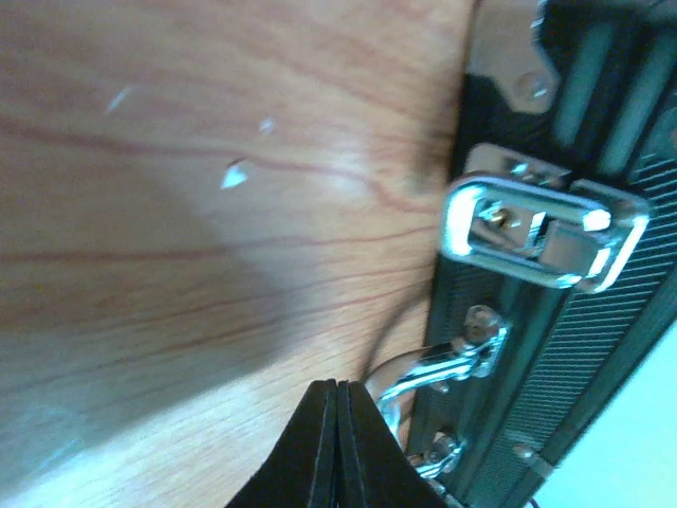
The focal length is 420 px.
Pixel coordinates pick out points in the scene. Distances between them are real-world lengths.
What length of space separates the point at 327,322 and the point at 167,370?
0.144ft

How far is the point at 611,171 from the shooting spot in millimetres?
84

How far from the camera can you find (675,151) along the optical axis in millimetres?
75

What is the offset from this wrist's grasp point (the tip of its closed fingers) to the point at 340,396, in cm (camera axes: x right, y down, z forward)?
(0.0, -0.6, -1.2)

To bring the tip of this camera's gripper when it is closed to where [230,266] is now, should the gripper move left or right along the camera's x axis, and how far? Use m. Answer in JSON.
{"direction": "left", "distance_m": 0.019}

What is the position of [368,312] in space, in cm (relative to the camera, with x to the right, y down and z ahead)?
(1.0, 1.7, 12.2)

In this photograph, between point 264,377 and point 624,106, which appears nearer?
point 624,106

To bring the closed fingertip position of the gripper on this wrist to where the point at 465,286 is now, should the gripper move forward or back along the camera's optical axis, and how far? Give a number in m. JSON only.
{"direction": "forward", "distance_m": 0.035}

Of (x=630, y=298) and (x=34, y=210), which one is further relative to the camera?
(x=630, y=298)

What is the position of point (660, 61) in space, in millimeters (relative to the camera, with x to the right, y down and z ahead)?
(57, -34, 71)

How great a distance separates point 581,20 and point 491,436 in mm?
137

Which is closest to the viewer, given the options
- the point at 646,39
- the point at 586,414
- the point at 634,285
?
the point at 646,39

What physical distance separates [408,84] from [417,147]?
0.017 metres

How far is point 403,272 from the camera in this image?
0.415ft

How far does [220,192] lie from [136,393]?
0.038m

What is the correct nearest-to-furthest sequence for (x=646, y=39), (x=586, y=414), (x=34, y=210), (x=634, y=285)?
(x=34, y=210) → (x=646, y=39) → (x=634, y=285) → (x=586, y=414)

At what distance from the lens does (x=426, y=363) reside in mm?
126

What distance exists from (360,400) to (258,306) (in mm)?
27

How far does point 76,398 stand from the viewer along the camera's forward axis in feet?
0.206

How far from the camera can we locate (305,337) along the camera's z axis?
0.103 meters

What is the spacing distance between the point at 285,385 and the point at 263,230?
0.162 feet

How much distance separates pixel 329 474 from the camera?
62 millimetres

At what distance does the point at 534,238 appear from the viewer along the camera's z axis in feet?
0.302

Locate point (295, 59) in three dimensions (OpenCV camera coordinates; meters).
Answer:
(-0.006, -0.030, 0.063)

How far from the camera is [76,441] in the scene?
2.62 inches

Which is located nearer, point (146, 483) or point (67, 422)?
point (67, 422)

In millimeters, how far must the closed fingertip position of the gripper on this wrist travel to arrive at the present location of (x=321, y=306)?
23
